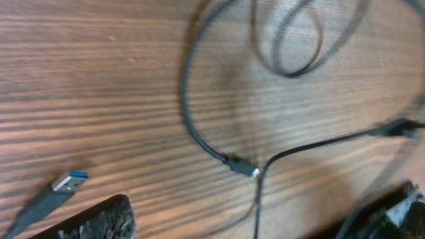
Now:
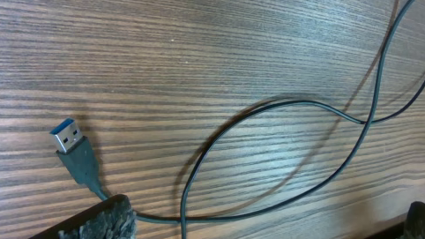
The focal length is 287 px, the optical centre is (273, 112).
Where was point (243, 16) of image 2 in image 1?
[187, 8]
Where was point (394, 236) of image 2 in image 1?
[372, 211]
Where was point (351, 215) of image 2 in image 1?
[328, 196]
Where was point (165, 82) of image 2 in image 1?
[111, 84]
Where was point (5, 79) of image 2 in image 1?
out of view
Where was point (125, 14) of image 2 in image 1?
[54, 16]
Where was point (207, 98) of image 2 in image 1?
[160, 96]
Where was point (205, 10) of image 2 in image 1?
[143, 5]
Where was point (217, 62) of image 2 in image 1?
[165, 58]
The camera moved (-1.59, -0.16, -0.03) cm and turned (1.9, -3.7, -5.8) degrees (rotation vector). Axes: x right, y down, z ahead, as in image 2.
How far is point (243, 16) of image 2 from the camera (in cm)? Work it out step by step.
Match in image 1: (187, 8)
Lens distortion: small
Corrected for the turn = (187, 8) rotated by (-1.9, 3.7, 5.8) degrees = (218, 13)
Shift in x = 218 - 243 = -25 px
Pixels from centre = 218 - 273 = -55 px
Depth = (focal length × move right - pixels from centre × move ahead) / shift = (287 × (-1.59) - (-55) × (-0.03)) / (-25) = (-456.33 - 1.65) / (-25) = -457.98 / (-25) = 18.3 cm
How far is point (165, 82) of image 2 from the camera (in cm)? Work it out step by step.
Match in image 1: (111, 84)
Lens distortion: small
Corrected for the turn = (111, 84) rotated by (-1.9, 3.7, 5.8) degrees = (138, 80)
Shift in x = 138 - 165 = -27 px
Pixels from centre = 138 - 273 = -135 px
Depth = (focal length × move right - pixels from centre × move ahead) / shift = (287 × (-1.59) - (-135) × (-0.03)) / (-27) = (-456.33 - 4.05) / (-27) = -460.38 / (-27) = 17.1 cm
